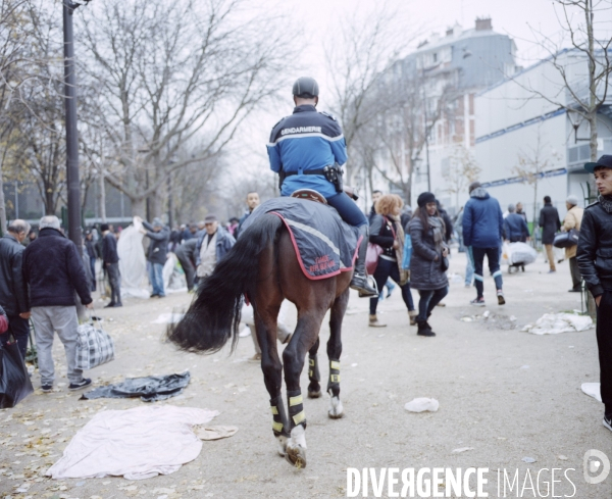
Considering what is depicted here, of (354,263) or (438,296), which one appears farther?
(438,296)

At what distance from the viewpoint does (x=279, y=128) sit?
5.42 metres

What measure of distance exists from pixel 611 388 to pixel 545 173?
3568cm

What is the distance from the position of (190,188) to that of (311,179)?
1914 inches

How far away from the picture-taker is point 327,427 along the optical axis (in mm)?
5375

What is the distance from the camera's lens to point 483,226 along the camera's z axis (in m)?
10.9

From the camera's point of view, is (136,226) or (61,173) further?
(61,173)

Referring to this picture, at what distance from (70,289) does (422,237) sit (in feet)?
16.5

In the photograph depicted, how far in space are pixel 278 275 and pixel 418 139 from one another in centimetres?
4591

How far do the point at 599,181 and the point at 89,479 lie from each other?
4.51 meters

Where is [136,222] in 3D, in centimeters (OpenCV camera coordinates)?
(-489, -76, 1745)

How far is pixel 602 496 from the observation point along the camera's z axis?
3742mm

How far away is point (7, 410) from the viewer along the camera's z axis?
6590mm

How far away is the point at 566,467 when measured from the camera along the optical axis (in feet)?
13.7

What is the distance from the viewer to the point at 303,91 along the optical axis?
5523mm

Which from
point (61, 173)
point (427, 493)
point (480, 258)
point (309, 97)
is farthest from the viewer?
point (61, 173)

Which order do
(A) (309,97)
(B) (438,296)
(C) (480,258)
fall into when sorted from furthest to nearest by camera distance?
(C) (480,258)
(B) (438,296)
(A) (309,97)

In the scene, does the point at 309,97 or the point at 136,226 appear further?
the point at 136,226

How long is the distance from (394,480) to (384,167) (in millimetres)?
67885

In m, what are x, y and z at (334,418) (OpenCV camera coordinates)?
(0.26, 1.56, 5.60)

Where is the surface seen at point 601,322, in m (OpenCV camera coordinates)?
(2.33, 0.58, 4.78)

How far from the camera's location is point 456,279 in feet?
54.5

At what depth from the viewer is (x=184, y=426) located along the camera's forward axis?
5512mm
